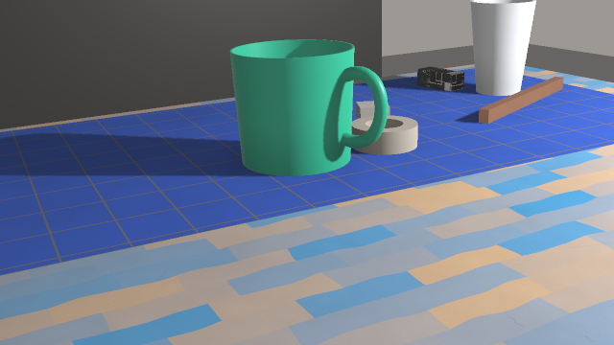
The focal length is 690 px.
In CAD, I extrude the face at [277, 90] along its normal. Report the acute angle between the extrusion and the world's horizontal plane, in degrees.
2°
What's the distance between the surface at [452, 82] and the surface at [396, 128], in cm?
24.1 cm
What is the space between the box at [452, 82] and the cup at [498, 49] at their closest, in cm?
1.3 cm
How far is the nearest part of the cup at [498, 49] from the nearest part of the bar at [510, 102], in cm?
2.0 cm
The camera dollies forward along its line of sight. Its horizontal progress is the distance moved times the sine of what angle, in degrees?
71°
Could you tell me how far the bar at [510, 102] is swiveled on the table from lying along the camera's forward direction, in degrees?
41°
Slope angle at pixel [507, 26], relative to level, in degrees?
84°
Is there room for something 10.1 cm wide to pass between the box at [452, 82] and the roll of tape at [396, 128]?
yes
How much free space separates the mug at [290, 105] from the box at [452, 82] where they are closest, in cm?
24.6 cm
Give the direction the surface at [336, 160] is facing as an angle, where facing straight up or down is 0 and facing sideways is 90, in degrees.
87°
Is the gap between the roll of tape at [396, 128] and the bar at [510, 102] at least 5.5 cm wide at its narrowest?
yes
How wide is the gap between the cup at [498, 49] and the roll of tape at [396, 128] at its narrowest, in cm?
19.3 cm
